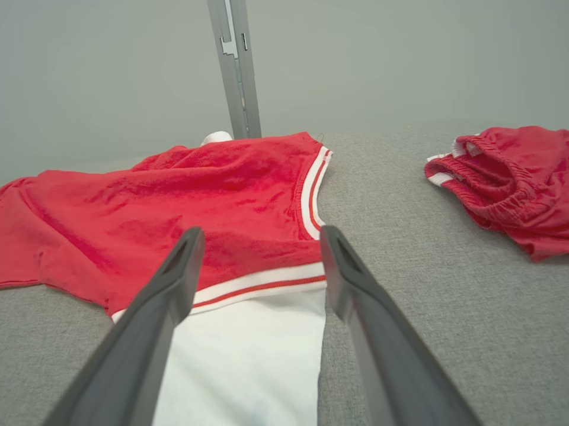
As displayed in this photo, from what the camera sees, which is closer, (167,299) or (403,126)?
(167,299)

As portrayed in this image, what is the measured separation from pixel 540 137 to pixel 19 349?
0.488 meters

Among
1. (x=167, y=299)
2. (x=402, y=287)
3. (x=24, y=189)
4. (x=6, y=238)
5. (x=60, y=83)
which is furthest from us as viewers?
(x=60, y=83)

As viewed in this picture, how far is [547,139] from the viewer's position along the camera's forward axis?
29.5cm

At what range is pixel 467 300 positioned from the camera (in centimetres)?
21.1

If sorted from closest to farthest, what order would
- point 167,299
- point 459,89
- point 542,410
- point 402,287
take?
point 167,299
point 542,410
point 402,287
point 459,89

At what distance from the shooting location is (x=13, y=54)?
60.2cm

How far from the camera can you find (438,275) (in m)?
0.227

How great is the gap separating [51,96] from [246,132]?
50.5cm

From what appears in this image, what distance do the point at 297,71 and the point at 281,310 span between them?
64.6 cm

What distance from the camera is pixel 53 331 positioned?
7.83 inches

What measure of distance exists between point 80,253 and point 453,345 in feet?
0.935

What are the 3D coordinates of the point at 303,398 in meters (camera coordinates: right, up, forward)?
(0.010, -0.103, 0.163)

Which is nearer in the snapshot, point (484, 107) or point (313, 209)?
point (313, 209)

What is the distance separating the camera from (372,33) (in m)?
0.676

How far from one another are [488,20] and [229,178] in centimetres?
74.6

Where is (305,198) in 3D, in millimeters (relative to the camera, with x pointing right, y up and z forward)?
(21, 14, 298)

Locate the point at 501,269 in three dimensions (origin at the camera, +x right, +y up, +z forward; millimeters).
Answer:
(159, -42, 231)

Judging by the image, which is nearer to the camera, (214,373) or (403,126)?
(214,373)

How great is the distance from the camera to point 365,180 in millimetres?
334

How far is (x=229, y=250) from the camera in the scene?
0.699 feet

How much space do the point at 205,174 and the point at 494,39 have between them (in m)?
0.779

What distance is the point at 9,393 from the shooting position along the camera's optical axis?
0.551ft
